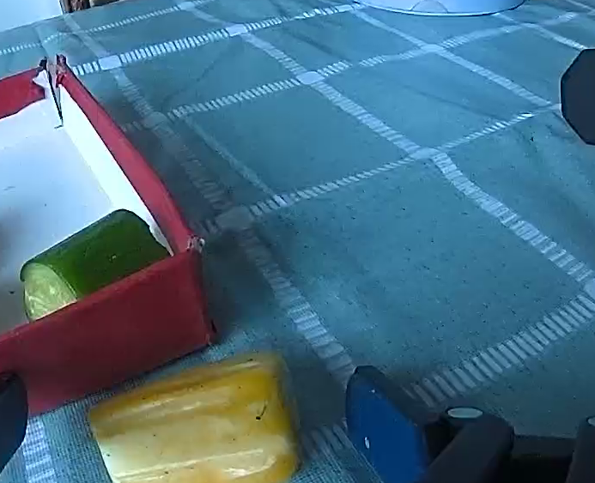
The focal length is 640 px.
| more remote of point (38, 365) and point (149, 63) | point (149, 63) |
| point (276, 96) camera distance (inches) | 13 |
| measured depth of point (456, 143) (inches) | 11 |
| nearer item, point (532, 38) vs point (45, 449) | point (45, 449) |
